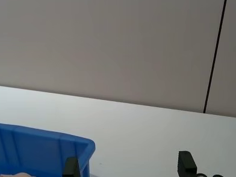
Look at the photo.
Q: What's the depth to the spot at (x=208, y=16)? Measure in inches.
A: That's 17.9 inches.
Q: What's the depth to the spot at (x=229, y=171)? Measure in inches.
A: That's 14.2 inches.
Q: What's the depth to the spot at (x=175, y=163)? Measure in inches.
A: That's 14.9 inches.
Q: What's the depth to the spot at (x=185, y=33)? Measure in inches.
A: That's 18.9 inches.
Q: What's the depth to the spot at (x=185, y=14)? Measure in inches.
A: That's 18.3 inches.
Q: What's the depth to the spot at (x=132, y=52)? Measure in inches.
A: That's 20.5 inches.
